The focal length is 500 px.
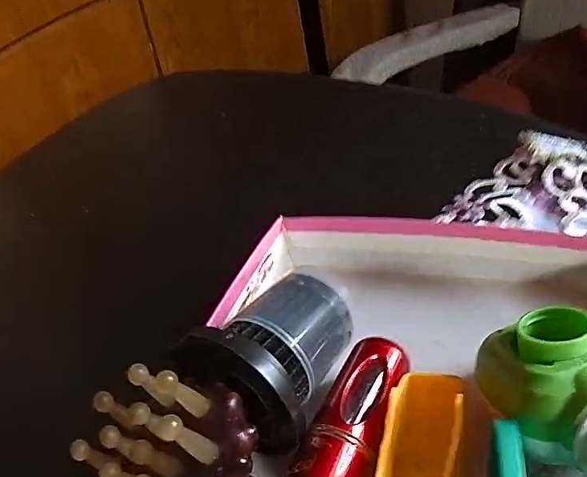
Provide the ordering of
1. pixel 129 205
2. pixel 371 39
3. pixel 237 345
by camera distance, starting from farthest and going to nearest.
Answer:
pixel 371 39 → pixel 129 205 → pixel 237 345

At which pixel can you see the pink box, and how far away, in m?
[459,230], 0.228 m

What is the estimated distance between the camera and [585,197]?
26.5 cm

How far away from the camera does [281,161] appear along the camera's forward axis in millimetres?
394

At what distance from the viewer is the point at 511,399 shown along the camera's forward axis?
0.447ft

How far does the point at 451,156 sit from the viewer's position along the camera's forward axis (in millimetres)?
345

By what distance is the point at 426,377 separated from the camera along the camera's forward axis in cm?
16.5

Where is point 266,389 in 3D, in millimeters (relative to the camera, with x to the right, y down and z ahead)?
(-10, 48, 155)

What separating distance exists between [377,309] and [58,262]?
26.9cm

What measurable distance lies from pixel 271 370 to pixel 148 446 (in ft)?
0.158

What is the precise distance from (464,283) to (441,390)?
3.37 inches

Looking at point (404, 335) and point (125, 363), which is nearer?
point (404, 335)

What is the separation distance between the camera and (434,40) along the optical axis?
0.687 metres

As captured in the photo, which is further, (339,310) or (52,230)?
(52,230)

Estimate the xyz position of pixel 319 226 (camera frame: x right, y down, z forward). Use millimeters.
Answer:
(13, -6, 257)

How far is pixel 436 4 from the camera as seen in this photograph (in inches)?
49.01

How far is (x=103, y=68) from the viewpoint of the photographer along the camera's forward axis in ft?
2.773

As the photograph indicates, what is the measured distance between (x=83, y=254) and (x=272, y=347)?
25.4 cm
